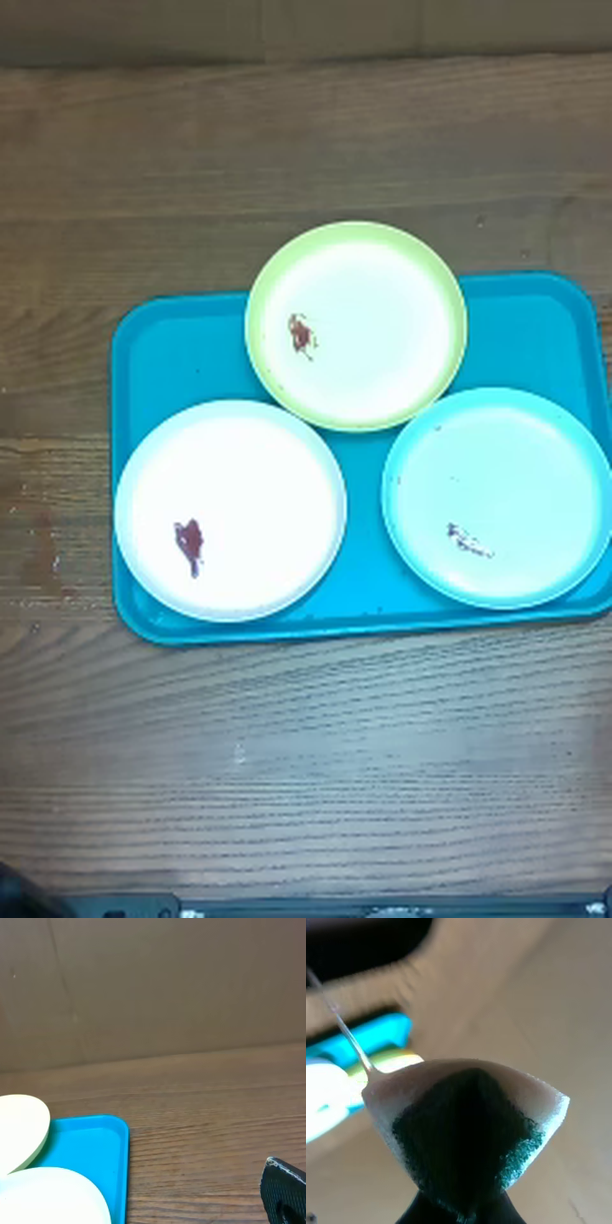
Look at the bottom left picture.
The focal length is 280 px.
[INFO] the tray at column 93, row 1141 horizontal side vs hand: Left
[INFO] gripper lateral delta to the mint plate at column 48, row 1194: Left 9 cm
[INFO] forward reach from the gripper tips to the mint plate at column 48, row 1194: 15 cm
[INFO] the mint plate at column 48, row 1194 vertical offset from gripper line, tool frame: Down 18 cm
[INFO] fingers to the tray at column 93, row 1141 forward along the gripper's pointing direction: 24 cm
